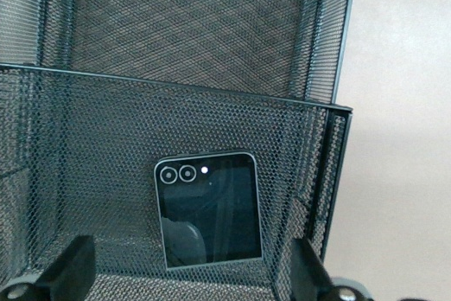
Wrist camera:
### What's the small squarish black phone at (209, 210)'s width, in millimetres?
70

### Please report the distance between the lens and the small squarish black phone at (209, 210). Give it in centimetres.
23.6

